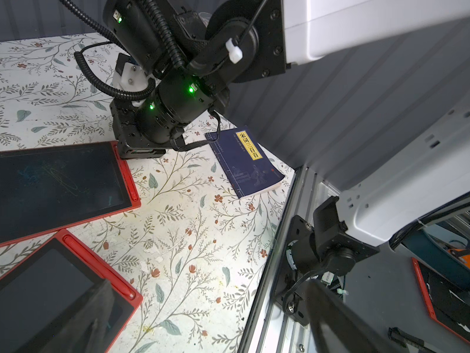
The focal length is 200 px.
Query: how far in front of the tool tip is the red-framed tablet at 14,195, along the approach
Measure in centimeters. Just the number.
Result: 17.1
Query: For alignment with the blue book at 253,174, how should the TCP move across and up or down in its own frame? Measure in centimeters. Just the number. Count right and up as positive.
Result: (10.9, -12.1)
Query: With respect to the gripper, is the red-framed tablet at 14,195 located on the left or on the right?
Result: left
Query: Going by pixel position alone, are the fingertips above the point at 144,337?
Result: yes
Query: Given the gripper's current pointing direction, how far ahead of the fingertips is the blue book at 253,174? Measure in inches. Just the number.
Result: 14.0
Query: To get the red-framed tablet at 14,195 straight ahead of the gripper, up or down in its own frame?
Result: down
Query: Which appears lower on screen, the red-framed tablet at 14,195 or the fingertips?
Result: the fingertips
